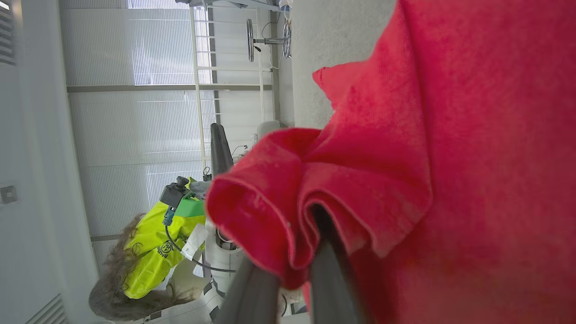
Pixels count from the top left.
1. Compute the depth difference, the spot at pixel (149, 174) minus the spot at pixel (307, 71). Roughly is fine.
2.2 m.
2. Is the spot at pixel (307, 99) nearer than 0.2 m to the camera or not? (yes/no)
No.
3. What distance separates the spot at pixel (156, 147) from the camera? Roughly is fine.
2.6 m.
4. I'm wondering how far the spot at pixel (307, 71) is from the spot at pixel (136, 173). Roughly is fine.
2.8 m.
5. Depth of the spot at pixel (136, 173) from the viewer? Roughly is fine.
2.6 m.
